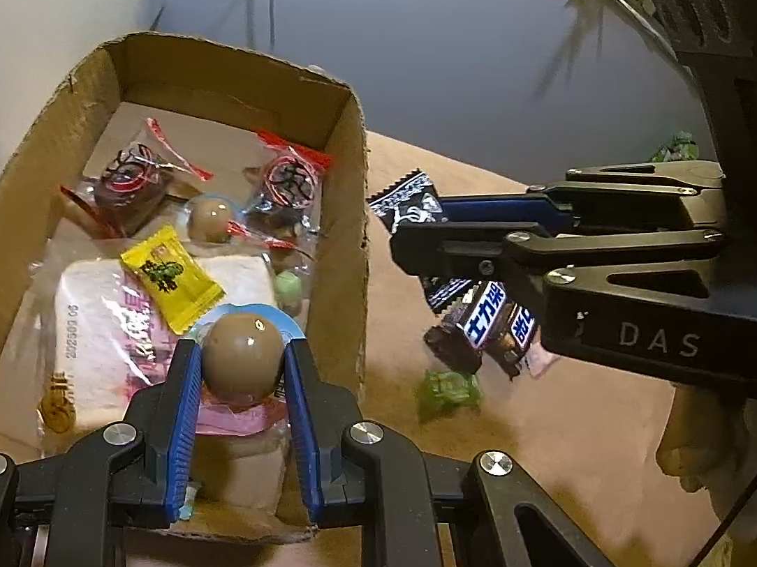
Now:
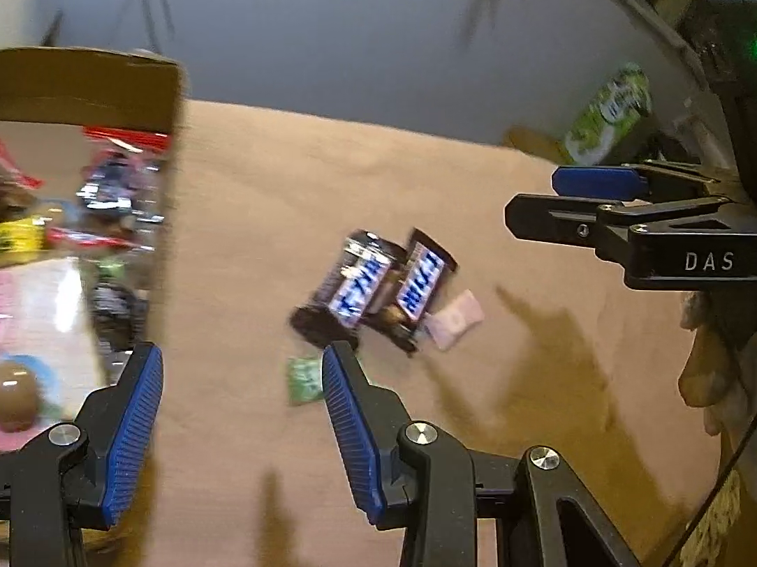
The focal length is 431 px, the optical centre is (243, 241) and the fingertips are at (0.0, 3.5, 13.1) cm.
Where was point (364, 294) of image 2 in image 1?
[489, 320]
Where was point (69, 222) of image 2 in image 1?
[240, 220]
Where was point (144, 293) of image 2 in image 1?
[306, 301]
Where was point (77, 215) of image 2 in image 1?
[243, 215]
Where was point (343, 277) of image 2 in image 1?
[472, 302]
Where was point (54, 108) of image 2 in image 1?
[206, 103]
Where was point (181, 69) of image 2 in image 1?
[352, 93]
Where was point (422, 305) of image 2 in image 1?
[528, 336]
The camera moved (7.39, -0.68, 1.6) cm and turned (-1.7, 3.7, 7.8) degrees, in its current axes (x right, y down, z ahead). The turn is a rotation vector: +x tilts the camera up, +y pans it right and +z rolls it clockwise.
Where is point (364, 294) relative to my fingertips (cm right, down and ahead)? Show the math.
In image 1: (489, 320)
Lens distortion: too large to triangulate
Estimated depth ≈ 22.6 cm
Right of the camera ≈ 6.6 cm
Down from the camera ≈ 2.9 cm
Offset = (right, down, depth) - fingertips = (6.6, 2.9, 22.6) - (0.0, 3.5, 13.1) = (6.6, -0.6, 9.5) cm
Between the fingers? no
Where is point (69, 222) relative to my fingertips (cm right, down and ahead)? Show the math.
In image 1: (240, 220)
Lens distortion: too large to triangulate
Estimated depth ≈ 21.8 cm
Right of the camera ≈ -9.4 cm
Down from the camera ≈ -1.1 cm
Offset = (right, down, depth) - fingertips = (-9.4, -1.1, 21.8) - (0.0, 3.5, 13.1) = (-9.4, -4.6, 8.7) cm
Between the fingers? no
